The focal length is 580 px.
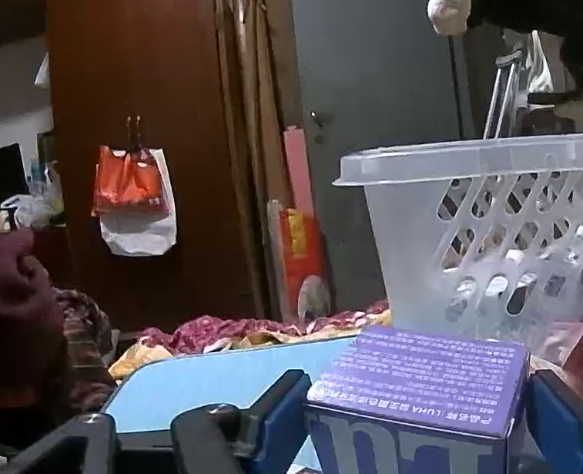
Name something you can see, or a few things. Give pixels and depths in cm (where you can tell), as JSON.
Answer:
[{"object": "clear plastic basket", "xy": [541, 198]}, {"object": "purple box", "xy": [418, 421], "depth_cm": 12.0}, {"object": "blue table", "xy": [172, 390], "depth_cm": 35.5}]

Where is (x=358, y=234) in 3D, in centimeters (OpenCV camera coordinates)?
(31.7, -1.1, 271.3)

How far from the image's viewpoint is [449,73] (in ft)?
8.723

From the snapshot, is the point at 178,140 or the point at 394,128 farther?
the point at 394,128

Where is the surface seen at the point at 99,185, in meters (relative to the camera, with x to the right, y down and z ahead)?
(-0.810, -0.213, 2.302)

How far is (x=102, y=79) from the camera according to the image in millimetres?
2317

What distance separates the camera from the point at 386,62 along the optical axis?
2.630 m

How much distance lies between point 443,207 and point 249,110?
2.446 metres

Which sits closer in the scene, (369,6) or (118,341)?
(118,341)

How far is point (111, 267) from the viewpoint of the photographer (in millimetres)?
2409

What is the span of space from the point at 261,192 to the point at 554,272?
7.866ft

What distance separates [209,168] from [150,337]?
119.7 cm

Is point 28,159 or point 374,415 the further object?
point 28,159

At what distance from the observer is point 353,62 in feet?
8.618

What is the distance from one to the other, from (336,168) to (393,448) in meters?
2.600

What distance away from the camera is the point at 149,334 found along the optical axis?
1295 mm

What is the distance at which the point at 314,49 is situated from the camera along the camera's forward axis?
103.00 inches

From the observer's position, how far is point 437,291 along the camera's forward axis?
0.922 feet
